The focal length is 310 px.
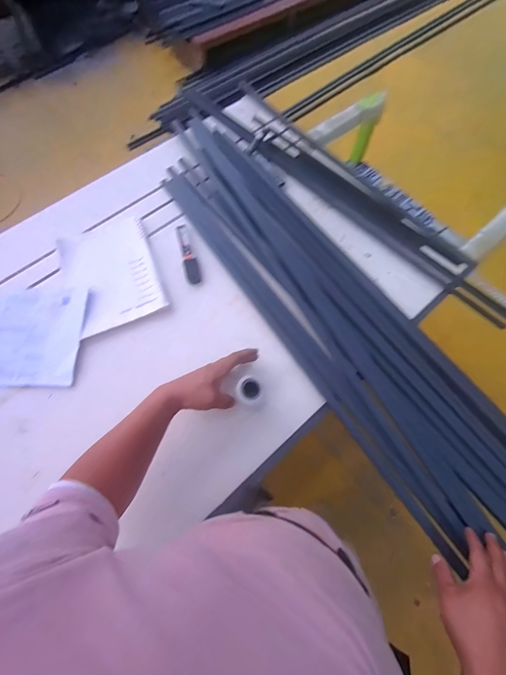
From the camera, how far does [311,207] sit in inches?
29.81

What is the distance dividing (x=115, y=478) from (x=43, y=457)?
20.9 cm

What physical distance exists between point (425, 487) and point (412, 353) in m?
0.233

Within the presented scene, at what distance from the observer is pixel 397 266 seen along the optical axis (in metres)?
0.686

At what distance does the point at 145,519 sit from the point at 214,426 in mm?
181

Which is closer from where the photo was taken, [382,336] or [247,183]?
[382,336]

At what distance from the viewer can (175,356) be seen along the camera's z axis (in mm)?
633

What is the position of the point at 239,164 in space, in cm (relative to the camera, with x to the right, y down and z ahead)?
(-3.5, -44.8, 78.1)

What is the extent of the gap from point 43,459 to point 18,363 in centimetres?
19.8

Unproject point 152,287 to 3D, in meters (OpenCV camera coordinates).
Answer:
(-0.215, -0.108, 0.660)

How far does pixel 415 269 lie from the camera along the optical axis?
0.677 metres

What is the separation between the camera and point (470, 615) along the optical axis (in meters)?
0.377

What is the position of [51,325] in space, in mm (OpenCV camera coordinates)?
(-413, -27, 636)

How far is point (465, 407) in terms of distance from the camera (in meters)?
0.566

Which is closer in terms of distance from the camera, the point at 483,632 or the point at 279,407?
the point at 483,632

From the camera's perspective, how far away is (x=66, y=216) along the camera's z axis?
746 mm

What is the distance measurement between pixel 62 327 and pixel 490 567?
81.1cm

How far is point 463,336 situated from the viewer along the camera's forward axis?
1963mm

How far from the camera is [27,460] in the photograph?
1.800 feet

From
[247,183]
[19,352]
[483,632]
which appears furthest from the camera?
[247,183]

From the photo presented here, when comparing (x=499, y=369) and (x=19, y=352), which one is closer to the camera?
(x=19, y=352)

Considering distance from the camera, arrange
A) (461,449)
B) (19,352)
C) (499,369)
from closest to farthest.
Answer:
1. (461,449)
2. (19,352)
3. (499,369)

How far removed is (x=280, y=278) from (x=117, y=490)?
1.590 ft
